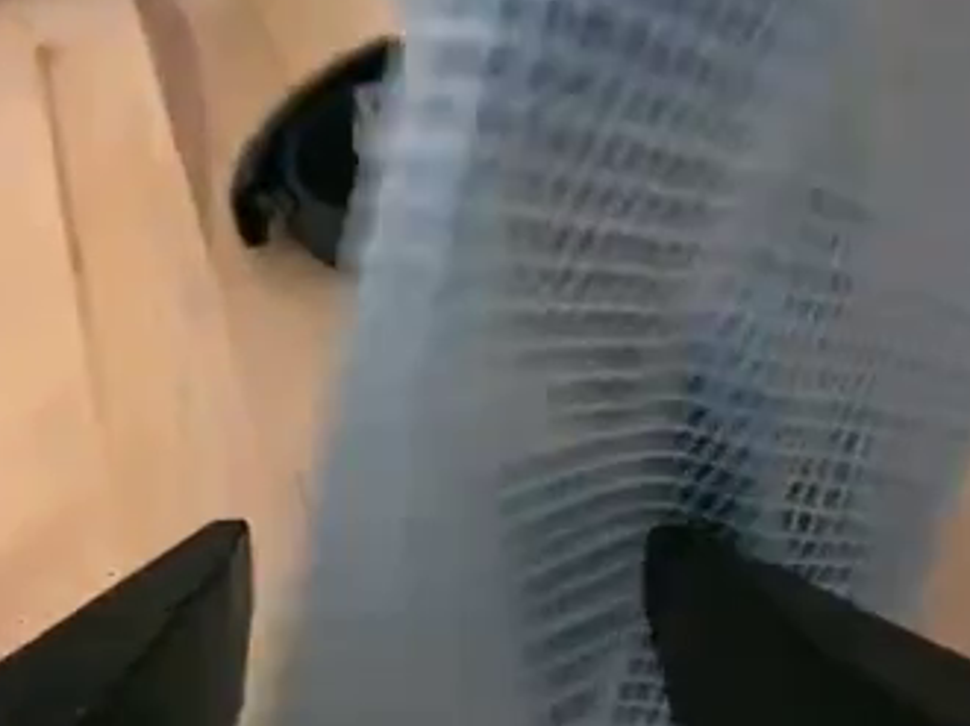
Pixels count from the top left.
in my own camera frame should I move up or down so I'm pointing straight at the pouch at (x=712, y=245) Up.
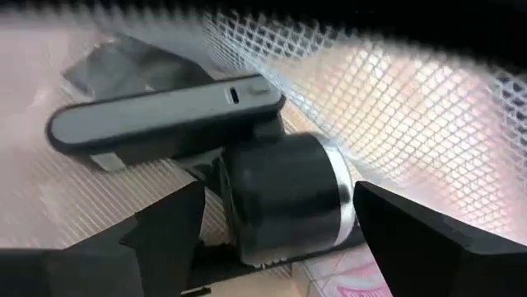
in my own camera frame should I move up or down so I'm pointing straight at the grey bar at (x=165, y=111) Up.
